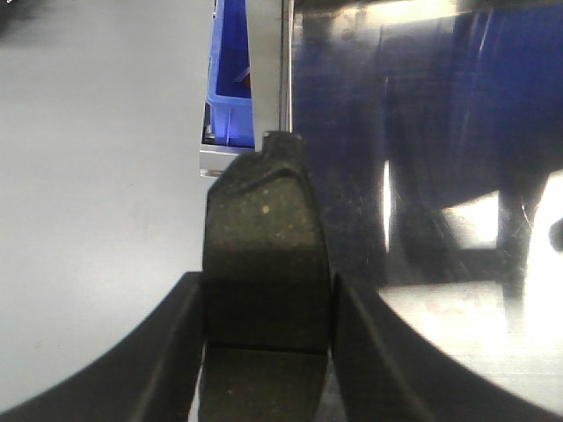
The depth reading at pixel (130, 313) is 1.15 meters.
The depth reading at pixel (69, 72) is 1.59 meters.
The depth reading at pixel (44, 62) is 1.62 meters.
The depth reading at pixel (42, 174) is 1.37 meters.
